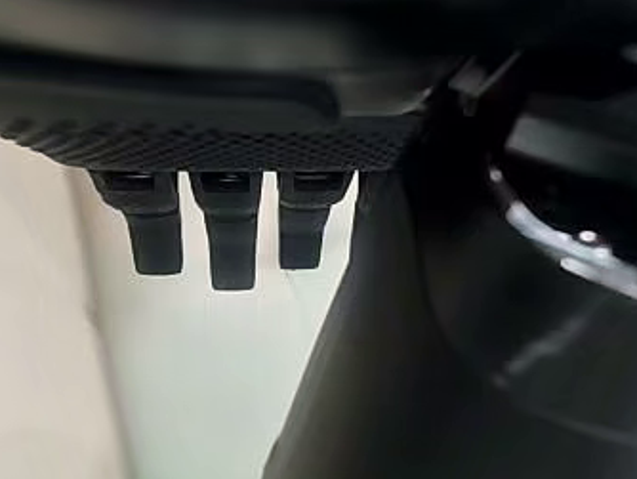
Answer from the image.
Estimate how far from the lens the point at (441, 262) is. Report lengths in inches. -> I'd estimate 2.6 inches.
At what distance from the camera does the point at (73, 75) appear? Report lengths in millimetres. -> Maybe 63 millimetres.
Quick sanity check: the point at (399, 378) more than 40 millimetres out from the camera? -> yes
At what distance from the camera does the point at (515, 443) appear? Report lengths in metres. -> Close to 0.069 metres.
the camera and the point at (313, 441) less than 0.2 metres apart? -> yes
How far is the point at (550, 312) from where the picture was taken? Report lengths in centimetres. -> Its depth is about 6.1 centimetres.
